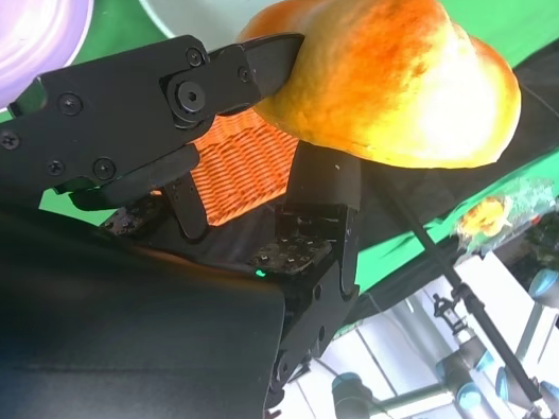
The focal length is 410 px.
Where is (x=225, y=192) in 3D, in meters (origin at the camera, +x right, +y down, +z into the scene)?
(-0.058, -0.019, 0.451)

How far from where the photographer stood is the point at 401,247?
3.126 feet

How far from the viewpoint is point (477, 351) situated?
1335mm

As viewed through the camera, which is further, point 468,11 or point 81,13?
point 468,11

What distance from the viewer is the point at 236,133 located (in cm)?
45.0

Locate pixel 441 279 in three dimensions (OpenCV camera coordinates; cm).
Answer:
(64.4, 27.8, 163.2)

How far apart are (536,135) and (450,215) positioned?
276 millimetres

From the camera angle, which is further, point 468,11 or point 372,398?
point 372,398

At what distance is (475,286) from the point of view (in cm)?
184.7

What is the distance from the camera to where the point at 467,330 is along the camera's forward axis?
136.5 centimetres

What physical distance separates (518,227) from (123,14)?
3.533ft

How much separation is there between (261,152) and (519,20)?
438 mm

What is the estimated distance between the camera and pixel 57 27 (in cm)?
27.6

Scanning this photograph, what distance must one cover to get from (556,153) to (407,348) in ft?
3.756

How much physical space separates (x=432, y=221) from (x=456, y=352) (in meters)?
0.682

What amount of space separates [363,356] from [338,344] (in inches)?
4.78

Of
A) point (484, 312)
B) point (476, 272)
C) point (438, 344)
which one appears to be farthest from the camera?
point (476, 272)

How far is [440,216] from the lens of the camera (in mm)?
922

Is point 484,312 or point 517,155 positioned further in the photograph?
point 517,155

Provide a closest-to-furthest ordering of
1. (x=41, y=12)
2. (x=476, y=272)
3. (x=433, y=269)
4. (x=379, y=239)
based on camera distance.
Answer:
(x=41, y=12) < (x=379, y=239) < (x=433, y=269) < (x=476, y=272)

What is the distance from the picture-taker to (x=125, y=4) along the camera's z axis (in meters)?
0.297

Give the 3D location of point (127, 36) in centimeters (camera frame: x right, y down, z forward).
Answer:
(-11.8, -13.5, 31.7)

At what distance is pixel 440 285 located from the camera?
163.3 centimetres
